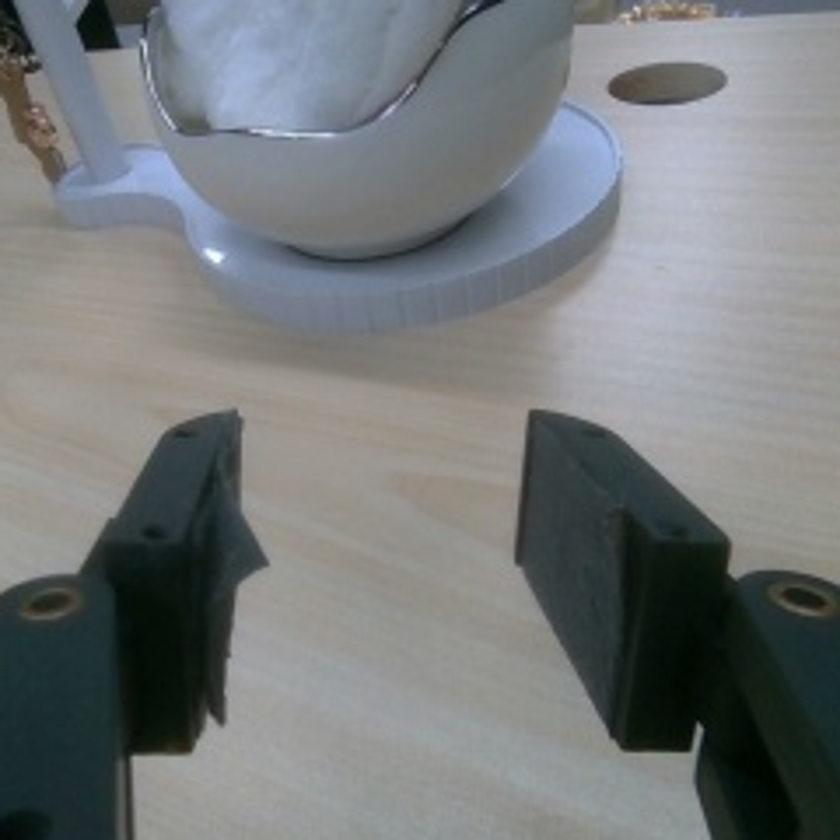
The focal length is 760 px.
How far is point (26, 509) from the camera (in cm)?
22.7
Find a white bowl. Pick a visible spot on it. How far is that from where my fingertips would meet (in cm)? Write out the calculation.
Where the fingertips would meet: pixel (373, 464), depth ~ 11.2 cm
White bowl: pixel (362, 190), depth ~ 21.1 cm
Forward = object depth - fingertip depth = 21.1 - 11.2 = 9.9 cm
Right of the fingertips ~ 0.5 cm
Down from the fingertips ~ -7.0 cm
Total distance = sqrt(forward**2 + right**2 + down**2) = sqrt(9.9**2 + 0.5**2 + (-7.0)**2) = 12.1 cm
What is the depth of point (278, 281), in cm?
25.9
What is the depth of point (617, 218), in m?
0.26
